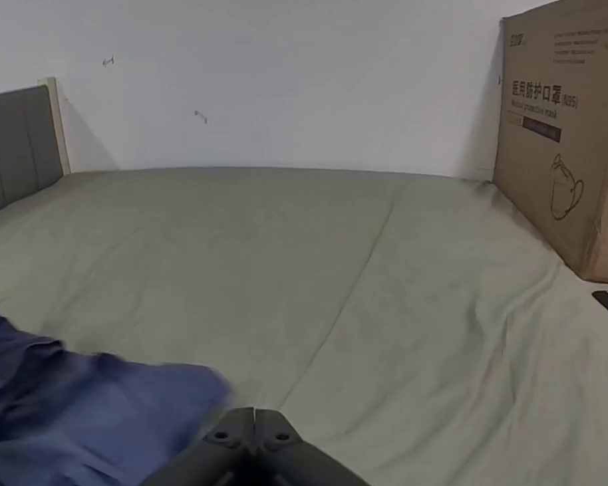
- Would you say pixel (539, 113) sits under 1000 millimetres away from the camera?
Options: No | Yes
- Yes
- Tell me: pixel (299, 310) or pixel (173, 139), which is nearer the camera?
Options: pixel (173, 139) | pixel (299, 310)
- pixel (299, 310)
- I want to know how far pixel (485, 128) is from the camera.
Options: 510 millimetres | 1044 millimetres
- 1044 millimetres
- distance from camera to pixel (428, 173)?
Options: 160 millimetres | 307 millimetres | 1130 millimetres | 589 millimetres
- 1130 millimetres
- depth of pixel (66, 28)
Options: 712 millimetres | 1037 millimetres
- 1037 millimetres
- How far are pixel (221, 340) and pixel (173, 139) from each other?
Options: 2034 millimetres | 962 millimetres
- 962 millimetres
